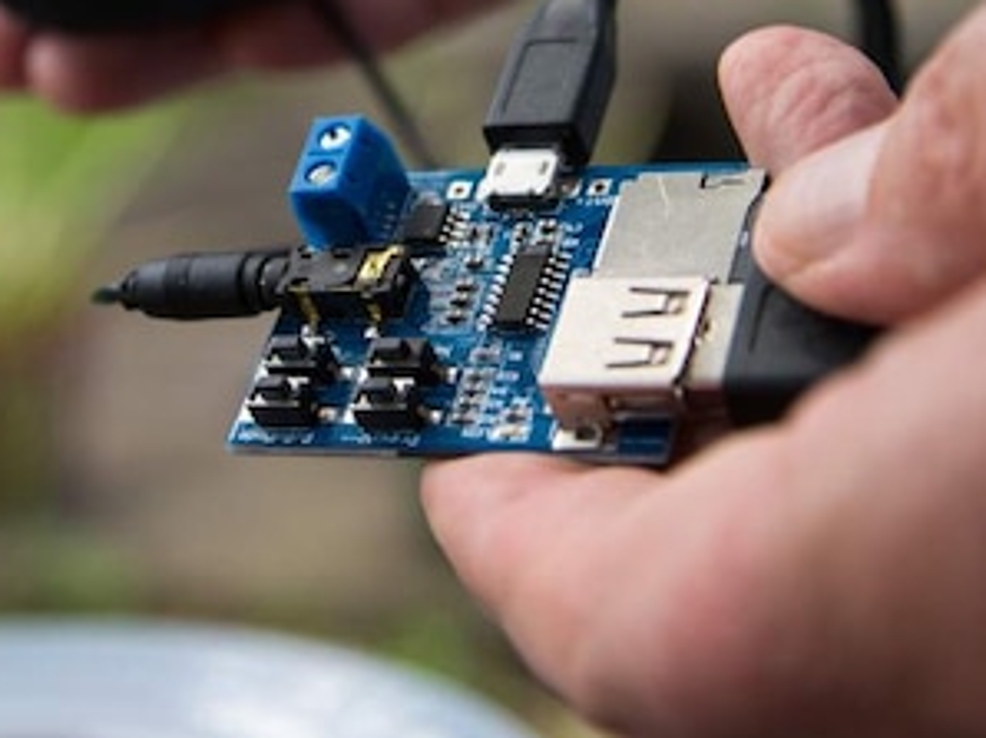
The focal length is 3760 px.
Give me the range from the camera to the usb port at (623, 349). [cm] Roughly is fine. Reply in plain English.
Roughly 33 cm from the viewpoint.

Does the usb port at (623, 349) surpass 3 cm in width?
no

Looking at this photo, what's the depth of the printed circuit board at (521, 309), in cm? Roughly is fine. Reply in plain English.
34 cm, roughly.

Could you tell me how long the printed circuit board at (521, 309) is in the real world, in cm? Roughly is fine. Reply in plain English.
Probably 5 cm.

